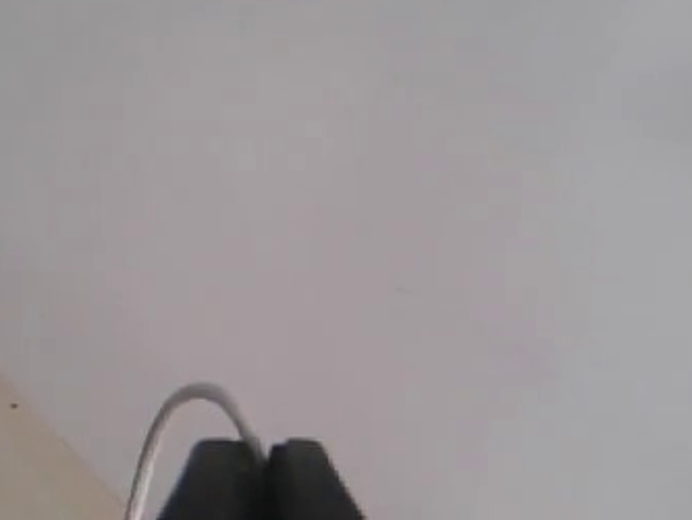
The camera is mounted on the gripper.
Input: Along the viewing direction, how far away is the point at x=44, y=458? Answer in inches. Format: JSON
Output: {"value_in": 37.2}
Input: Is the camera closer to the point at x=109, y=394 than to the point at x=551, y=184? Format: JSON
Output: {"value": false}
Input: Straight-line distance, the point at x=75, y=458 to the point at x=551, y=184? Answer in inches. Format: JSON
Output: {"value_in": 23.0}
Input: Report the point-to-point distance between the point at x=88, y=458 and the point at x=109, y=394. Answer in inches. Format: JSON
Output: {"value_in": 3.4}
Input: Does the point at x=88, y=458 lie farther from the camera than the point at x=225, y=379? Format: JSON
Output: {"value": true}
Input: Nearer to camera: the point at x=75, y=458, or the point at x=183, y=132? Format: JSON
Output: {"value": "point at x=183, y=132"}
